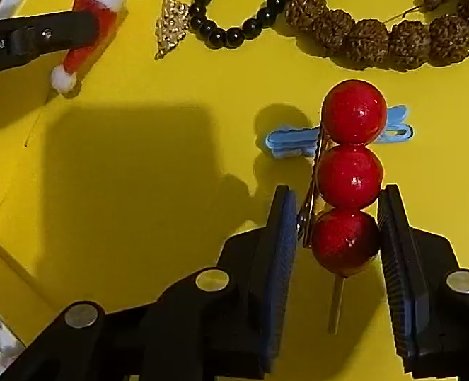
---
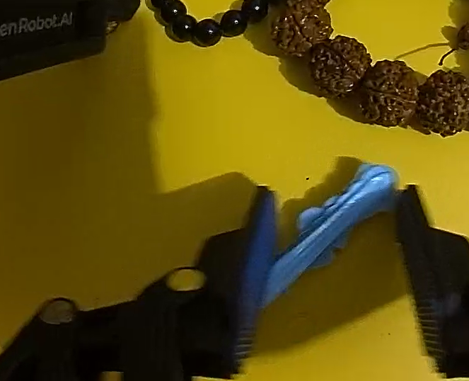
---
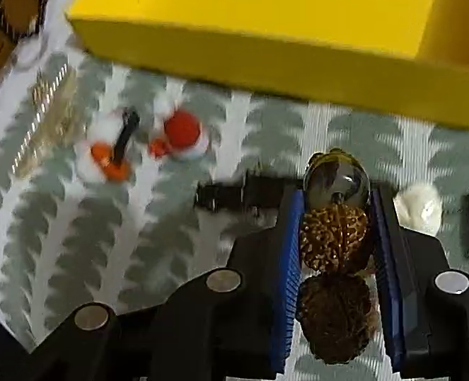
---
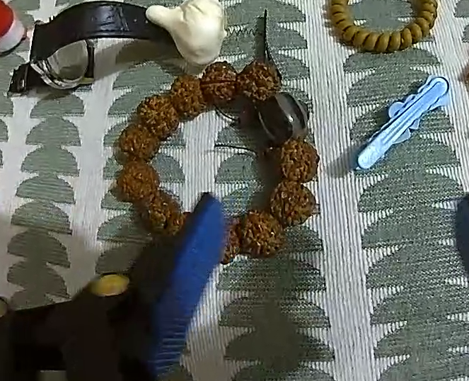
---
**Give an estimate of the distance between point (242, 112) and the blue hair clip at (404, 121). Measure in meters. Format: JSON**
{"value_m": 0.078}

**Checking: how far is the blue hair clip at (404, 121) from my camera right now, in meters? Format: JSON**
{"value_m": 0.178}

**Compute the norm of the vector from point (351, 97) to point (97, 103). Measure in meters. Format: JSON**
{"value_m": 0.141}

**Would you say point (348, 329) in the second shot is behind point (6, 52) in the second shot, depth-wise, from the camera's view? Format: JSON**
{"value": true}

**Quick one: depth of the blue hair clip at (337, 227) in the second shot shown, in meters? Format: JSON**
{"value_m": 0.122}

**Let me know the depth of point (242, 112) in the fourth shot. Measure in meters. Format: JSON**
{"value_m": 0.212}

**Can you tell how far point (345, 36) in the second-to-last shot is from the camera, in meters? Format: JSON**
{"value_m": 0.288}

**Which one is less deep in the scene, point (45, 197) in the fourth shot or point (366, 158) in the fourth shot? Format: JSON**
{"value": "point (366, 158) in the fourth shot"}

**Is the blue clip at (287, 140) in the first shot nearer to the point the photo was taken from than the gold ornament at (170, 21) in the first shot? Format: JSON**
{"value": true}

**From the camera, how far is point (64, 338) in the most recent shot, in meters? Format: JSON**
{"value_m": 0.076}

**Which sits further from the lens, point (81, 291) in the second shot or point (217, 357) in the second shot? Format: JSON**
{"value": "point (81, 291) in the second shot"}

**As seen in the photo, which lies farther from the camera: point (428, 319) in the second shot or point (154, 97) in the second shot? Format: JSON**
{"value": "point (154, 97) in the second shot"}

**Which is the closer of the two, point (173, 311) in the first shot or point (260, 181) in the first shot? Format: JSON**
{"value": "point (173, 311) in the first shot"}

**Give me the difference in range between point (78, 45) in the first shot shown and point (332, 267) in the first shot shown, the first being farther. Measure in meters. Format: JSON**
{"value_m": 0.083}

